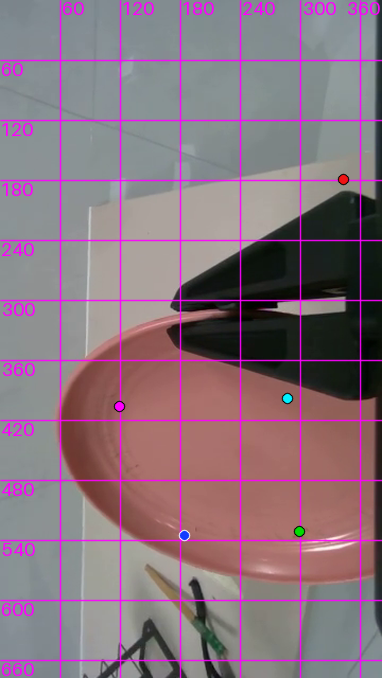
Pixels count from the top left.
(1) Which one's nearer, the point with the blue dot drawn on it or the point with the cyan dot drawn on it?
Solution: point with the cyan dot drawn on it
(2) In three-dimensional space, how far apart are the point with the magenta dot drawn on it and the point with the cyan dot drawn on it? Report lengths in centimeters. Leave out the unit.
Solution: 7.5
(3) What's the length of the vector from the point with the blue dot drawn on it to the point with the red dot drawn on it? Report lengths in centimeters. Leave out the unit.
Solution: 28.7
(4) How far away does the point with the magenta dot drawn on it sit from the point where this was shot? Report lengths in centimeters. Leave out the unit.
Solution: 16.0
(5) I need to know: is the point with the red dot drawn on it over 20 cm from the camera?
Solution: Yep
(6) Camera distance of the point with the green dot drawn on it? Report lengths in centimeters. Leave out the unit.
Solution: 17.2
